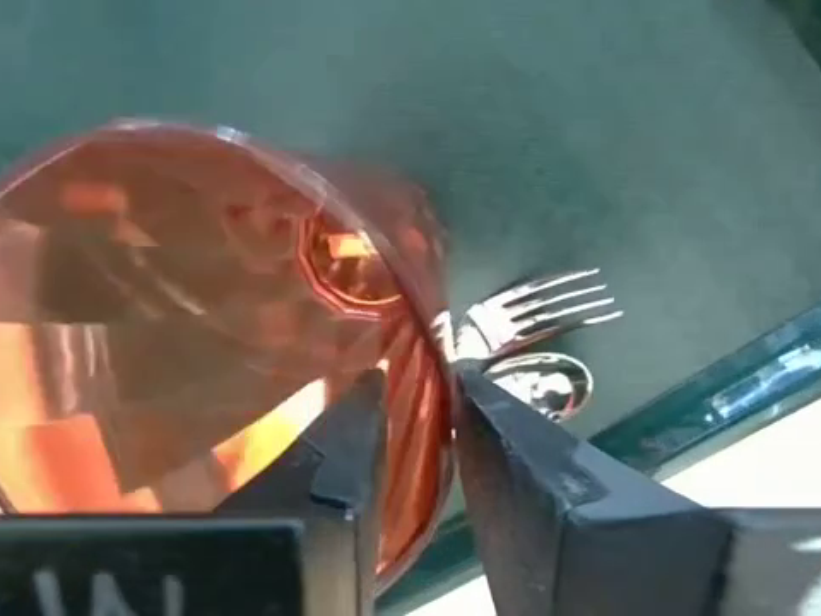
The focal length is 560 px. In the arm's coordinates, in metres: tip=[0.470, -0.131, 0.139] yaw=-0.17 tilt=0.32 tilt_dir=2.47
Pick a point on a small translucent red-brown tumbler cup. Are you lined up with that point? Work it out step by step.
Small translucent red-brown tumbler cup: at (177, 325)
Where the gripper would land: (490, 290)
Error right in the picture ≈ -0.074 m
Error up in the picture ≈ 0.005 m, ignoring height (the point only appears below the landing spot because of the viewpoint)
Picture right, in the arm's axes = (cos(yaw), sin(yaw)) = (cos(-0.17), sin(-0.17)) = (0.986, -0.169)
Picture up, in the arm's axes = (-sin(yaw), cos(yaw)) = (0.169, 0.986)
Move = error right × picture right + error up × picture up = -0.074 × (0.986, -0.169) + 0.005 × (0.169, 0.986) = (-0.072, 0.017) m
Goal = tip + move = (0.470, -0.131) + (-0.072, 0.017) = (0.398, -0.114) m
Distance to move = √((-0.072)² + 0.017²) = 0.074 m
Lined up (within 0.02 m)? 0.074 ≥ 0.02, so no
